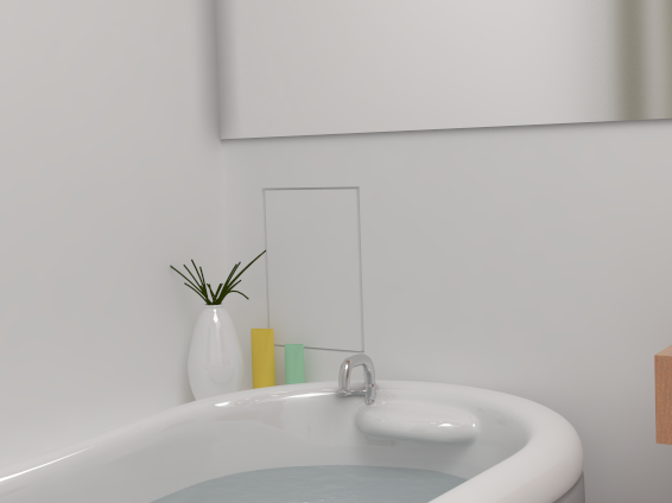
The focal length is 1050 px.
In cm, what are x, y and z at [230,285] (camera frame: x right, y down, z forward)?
(-21, 7, 215)

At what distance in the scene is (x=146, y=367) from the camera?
210 cm

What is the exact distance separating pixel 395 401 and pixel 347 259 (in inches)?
12.8

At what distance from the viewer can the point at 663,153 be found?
176 cm

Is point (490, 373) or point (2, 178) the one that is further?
point (490, 373)

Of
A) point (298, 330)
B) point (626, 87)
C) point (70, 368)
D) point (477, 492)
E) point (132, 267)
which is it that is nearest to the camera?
point (477, 492)

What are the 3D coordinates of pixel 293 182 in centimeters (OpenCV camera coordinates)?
(-9, -14, 218)

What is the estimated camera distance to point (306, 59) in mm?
2124

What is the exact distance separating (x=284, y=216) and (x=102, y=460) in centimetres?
72

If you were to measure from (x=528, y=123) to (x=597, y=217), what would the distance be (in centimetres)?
21

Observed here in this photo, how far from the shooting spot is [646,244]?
5.87 feet

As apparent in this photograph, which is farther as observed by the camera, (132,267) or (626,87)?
(132,267)

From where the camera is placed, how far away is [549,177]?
1.87 meters

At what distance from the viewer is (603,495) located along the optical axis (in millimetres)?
1874

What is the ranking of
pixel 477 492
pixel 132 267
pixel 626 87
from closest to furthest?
pixel 477 492 → pixel 626 87 → pixel 132 267

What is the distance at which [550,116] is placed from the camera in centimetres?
185

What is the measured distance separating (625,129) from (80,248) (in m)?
1.00

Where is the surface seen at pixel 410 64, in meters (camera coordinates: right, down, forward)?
(0.14, -0.36, 2.00)

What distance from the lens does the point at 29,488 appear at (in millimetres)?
1529

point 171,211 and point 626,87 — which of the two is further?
point 171,211

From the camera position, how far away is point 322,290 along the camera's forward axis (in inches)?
85.2

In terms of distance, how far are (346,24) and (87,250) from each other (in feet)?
2.18

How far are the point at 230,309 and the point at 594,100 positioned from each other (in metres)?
0.92
